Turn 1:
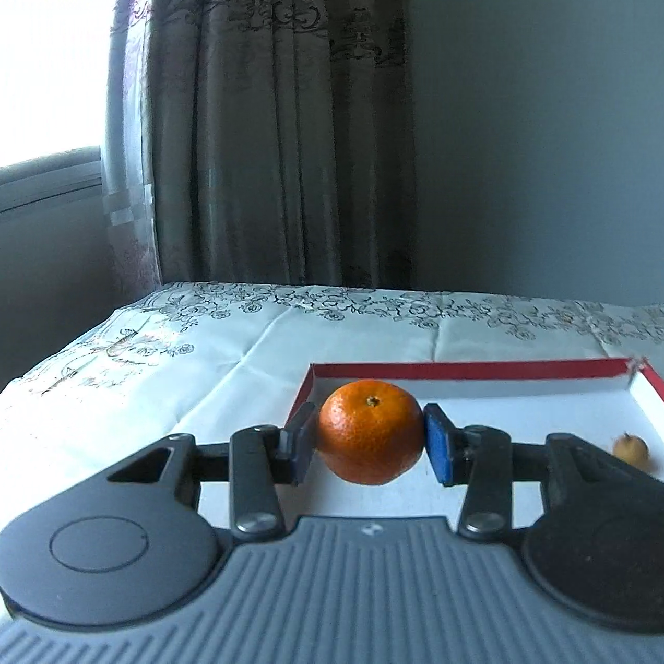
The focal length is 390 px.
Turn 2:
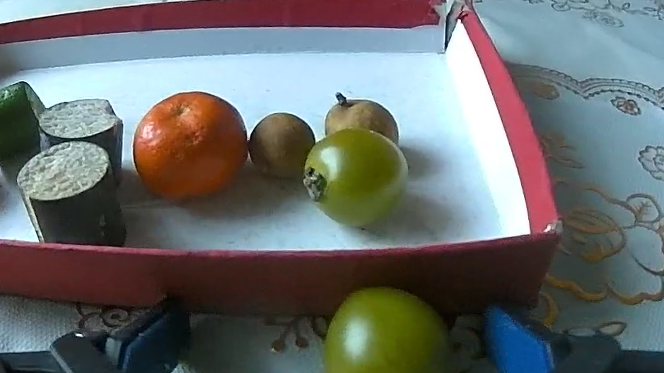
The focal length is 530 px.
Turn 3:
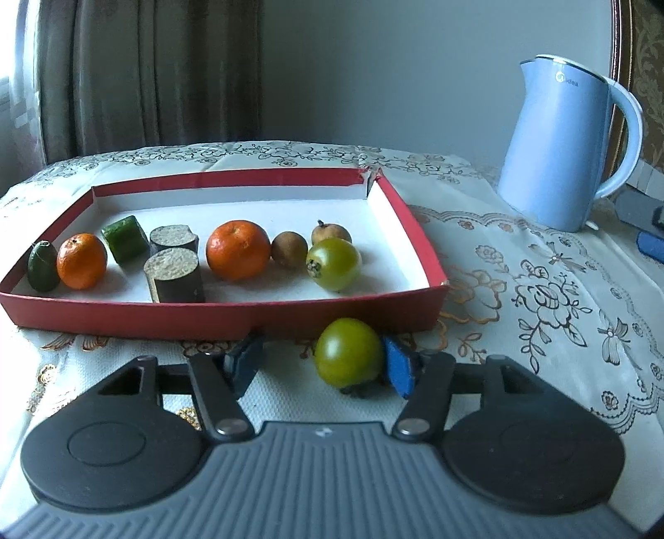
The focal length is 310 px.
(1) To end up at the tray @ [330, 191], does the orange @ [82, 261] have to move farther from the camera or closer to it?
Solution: Farther
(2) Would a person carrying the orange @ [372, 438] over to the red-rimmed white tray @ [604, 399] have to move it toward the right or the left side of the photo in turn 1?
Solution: Right
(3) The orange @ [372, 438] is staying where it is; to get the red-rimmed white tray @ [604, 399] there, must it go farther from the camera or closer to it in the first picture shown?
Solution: Closer
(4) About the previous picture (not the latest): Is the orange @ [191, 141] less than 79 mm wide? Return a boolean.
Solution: True
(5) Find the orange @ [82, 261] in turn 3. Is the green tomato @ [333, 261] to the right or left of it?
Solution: Right
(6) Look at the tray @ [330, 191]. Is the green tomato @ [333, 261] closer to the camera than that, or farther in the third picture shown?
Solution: Closer
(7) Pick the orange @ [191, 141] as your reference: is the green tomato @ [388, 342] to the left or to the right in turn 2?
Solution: Right
